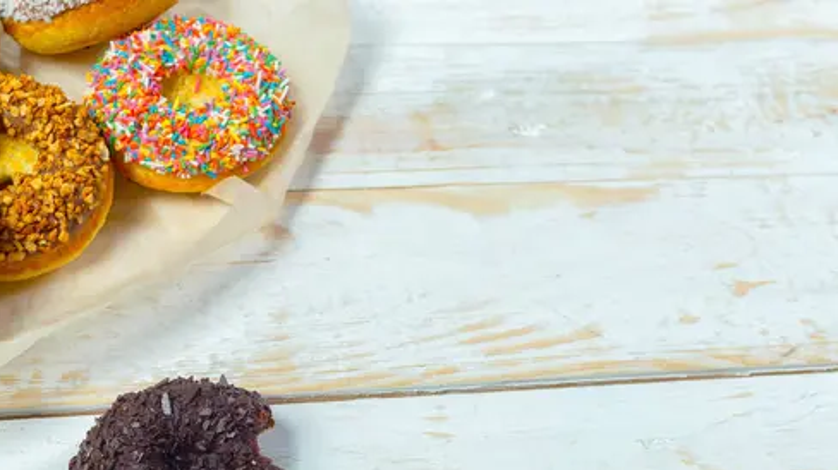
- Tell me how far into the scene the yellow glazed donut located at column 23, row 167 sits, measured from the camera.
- 22.8 inches.
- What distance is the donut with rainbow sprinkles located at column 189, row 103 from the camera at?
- 24.2 inches.
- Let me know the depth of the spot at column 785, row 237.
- 24.4 inches.
